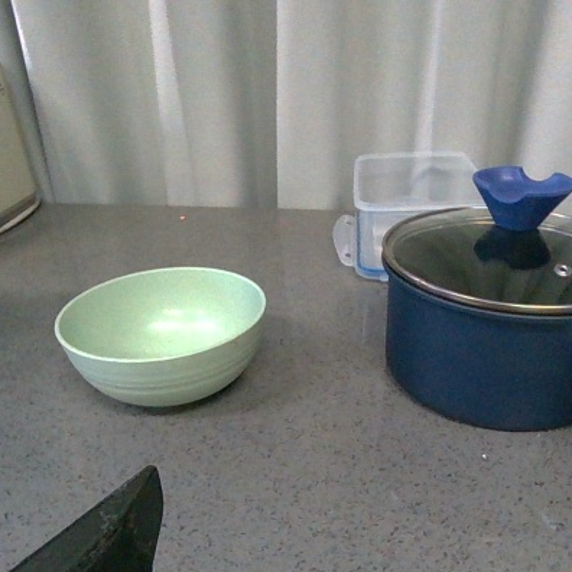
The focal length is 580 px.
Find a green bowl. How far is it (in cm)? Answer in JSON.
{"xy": [158, 338], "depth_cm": 43.3}
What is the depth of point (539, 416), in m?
0.350
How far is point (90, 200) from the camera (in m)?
0.778
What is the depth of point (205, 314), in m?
0.440
